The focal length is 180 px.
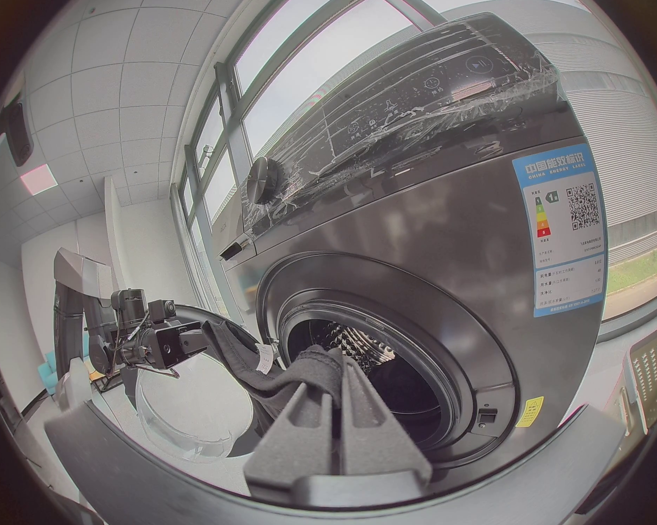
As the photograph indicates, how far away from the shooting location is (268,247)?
0.246 meters

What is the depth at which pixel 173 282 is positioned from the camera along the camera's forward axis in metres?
2.385

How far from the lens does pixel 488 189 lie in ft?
0.282

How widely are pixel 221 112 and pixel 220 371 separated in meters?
1.978

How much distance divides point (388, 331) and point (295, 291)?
0.463 feet

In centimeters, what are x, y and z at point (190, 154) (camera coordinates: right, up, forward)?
(-209.6, 162.3, 208.3)

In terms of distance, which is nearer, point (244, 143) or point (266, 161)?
point (266, 161)

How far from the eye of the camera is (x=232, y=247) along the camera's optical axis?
0.323 metres

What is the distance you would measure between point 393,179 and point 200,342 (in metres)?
0.289

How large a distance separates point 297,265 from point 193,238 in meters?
3.342

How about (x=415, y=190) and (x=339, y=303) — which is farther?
(x=339, y=303)

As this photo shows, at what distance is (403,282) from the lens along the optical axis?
0.483 feet

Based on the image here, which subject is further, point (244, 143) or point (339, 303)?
point (244, 143)

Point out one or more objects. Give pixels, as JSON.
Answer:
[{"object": "garment", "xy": [275, 375]}]

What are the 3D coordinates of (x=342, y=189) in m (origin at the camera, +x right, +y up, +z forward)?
(0.012, 0.063, 0.149)

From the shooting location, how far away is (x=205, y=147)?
5.280ft

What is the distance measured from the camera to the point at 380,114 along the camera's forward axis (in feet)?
0.354

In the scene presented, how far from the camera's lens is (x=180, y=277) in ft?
8.087
